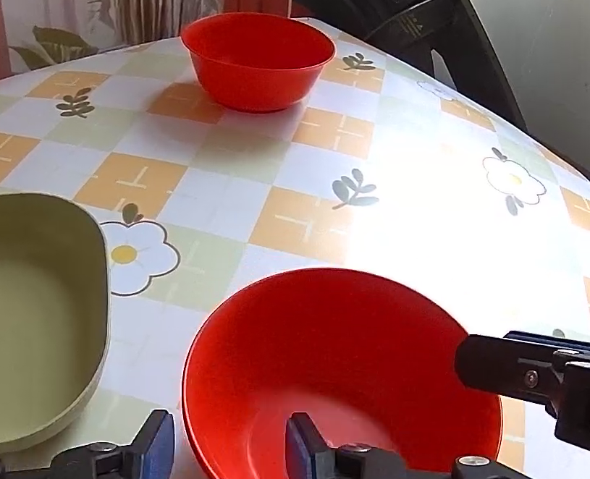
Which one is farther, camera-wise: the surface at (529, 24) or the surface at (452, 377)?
the surface at (529, 24)
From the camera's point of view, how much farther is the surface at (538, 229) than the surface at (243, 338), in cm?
17.0cm
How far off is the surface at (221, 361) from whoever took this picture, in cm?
19.5cm
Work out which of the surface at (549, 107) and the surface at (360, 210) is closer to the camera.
the surface at (360, 210)
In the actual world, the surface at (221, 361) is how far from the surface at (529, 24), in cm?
94.9cm
